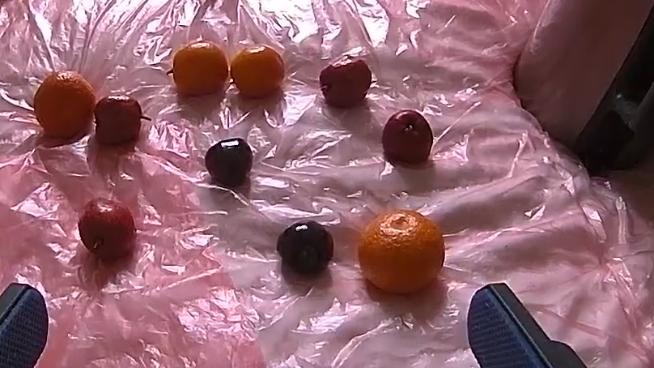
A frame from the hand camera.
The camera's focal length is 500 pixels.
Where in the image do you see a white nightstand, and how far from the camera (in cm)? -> There isn't a white nightstand in this view.
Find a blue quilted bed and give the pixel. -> I can't tell, because I don't see any blue quilted bed.
Can you see a dark plum? True or false? -> true
Give a pixel on a small red apple, and its distance along the optical axis in cm. -> (x=118, y=118), 32.1 centimeters
